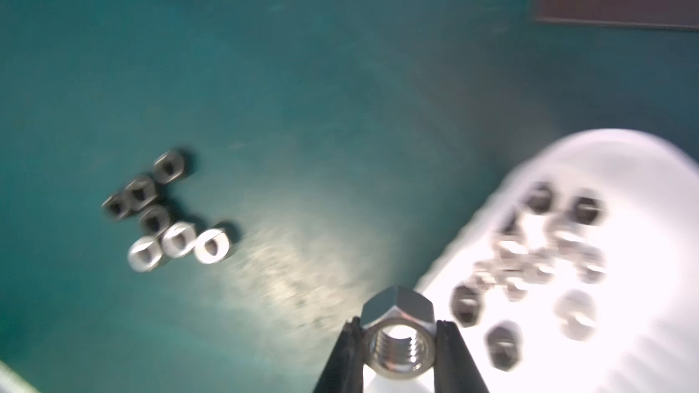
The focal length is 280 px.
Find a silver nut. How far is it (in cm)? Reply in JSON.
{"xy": [397, 317], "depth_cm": 8.3}
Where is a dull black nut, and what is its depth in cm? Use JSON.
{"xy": [540, 200], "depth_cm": 20.5}
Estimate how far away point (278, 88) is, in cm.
22.2
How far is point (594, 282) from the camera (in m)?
0.208
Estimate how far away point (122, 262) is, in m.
0.233
